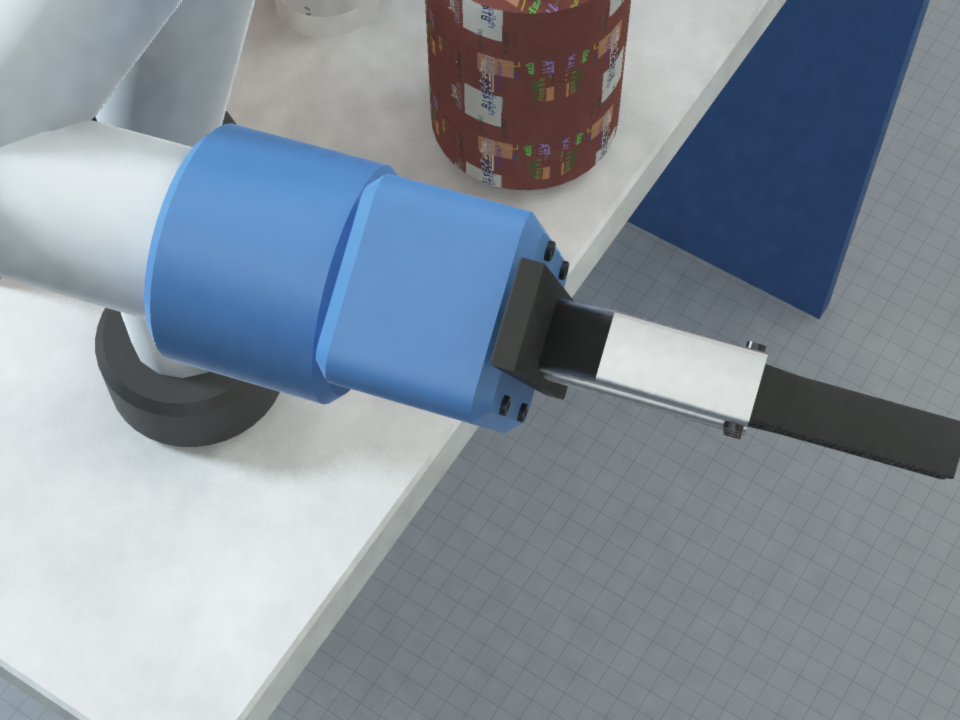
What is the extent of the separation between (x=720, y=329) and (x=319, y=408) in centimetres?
90.7

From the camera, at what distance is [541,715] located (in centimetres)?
138.3

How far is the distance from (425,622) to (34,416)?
0.755 metres

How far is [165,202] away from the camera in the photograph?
1.285 feet

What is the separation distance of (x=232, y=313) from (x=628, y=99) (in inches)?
17.28

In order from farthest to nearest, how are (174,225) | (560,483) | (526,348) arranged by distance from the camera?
(560,483) → (174,225) → (526,348)

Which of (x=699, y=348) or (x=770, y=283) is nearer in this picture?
(x=699, y=348)

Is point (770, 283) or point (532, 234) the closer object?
point (532, 234)

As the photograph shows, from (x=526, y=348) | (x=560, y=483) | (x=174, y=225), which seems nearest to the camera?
(x=526, y=348)

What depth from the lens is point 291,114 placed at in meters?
0.790

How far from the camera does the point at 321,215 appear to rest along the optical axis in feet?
1.266

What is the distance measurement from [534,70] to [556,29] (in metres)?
0.025

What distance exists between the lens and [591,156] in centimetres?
75.7

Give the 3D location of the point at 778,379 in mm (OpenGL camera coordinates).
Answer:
(68, -4, -378)

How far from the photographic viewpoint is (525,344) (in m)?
0.354

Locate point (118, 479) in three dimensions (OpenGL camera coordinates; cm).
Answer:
(-15.1, -5.0, -69.5)

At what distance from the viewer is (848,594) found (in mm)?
1435

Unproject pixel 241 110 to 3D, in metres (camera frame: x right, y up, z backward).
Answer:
(-0.113, 0.118, -0.792)

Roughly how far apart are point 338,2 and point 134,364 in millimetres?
218

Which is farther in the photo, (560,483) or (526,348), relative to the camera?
(560,483)

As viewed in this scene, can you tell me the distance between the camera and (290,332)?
387mm

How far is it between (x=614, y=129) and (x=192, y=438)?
240mm

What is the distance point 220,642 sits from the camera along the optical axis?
659 millimetres
